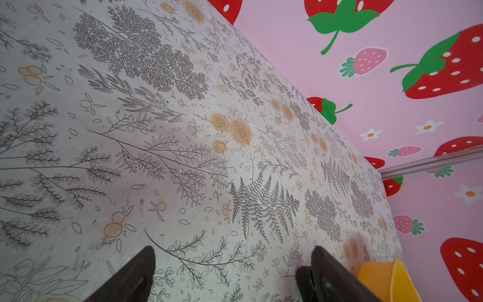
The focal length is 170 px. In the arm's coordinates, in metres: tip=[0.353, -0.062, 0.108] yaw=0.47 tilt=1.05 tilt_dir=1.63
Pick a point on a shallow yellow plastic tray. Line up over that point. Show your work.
Shallow yellow plastic tray: at (385, 277)
Where the gripper would land: (174, 252)
Offset right in the picture ≈ 0.379 m
Offset up in the picture ≈ -0.045 m
Picture right, in the arm's axes = (cos(yaw), sin(yaw)) = (cos(0.47), sin(0.47)) = (0.892, 0.453)
Picture up, in the arm's axes = (-sin(yaw), cos(yaw)) = (-0.453, 0.892)
Move = offset right × picture right + offset up × picture up = 0.379 × (0.892, 0.453) + (-0.045) × (-0.453, 0.892) = (0.358, 0.132) m
Target = tip + move = (0.353, -0.062) + (0.358, 0.132) = (0.711, 0.070) m
Length of the move = √(0.358² + 0.132²) = 0.382 m
Already lined up (within 0.02 m)? 0.382 ≥ 0.02, so no
